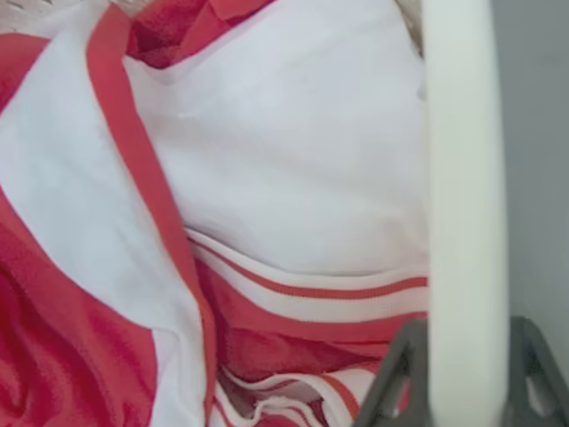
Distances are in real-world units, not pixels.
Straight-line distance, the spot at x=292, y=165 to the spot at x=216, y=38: 46 millimeters.
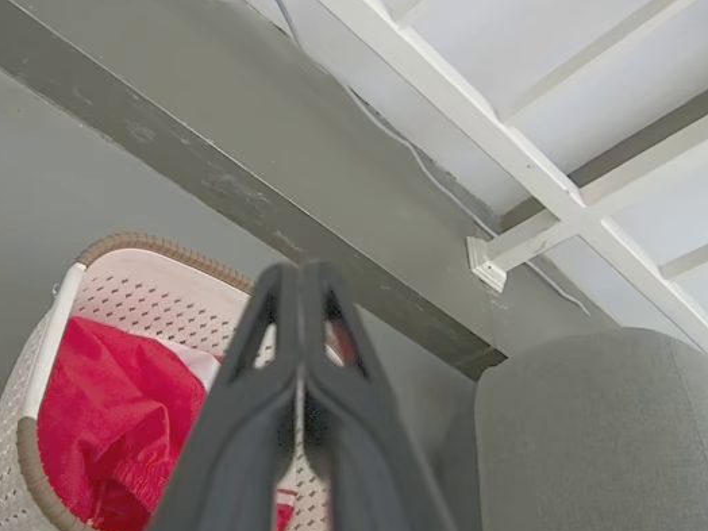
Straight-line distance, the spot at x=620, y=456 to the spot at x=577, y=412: 65 millimeters.
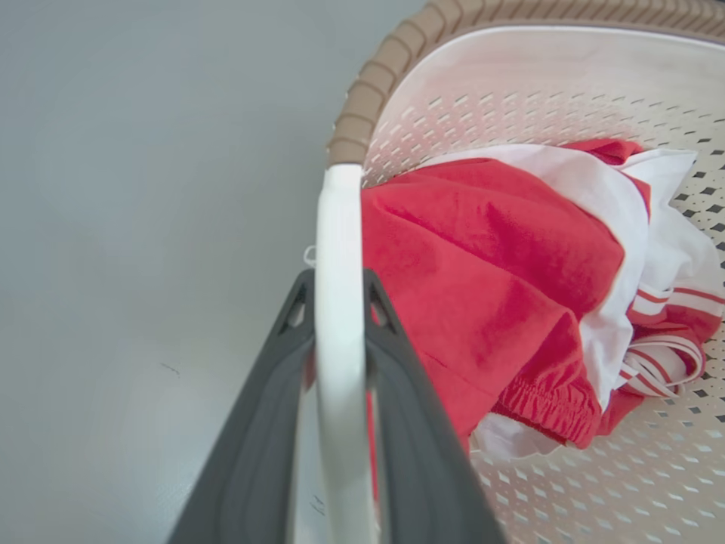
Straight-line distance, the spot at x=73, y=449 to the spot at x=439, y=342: 215 millimeters.
